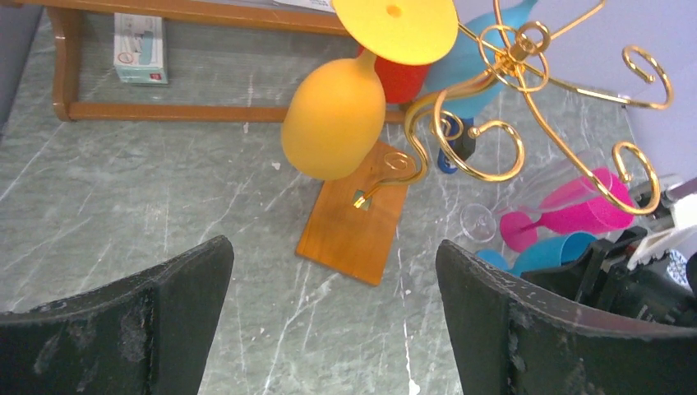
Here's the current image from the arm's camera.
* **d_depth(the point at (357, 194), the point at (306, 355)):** 72mm
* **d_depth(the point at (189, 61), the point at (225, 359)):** 110mm
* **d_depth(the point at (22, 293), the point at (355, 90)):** 126mm
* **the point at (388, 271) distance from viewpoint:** 503mm
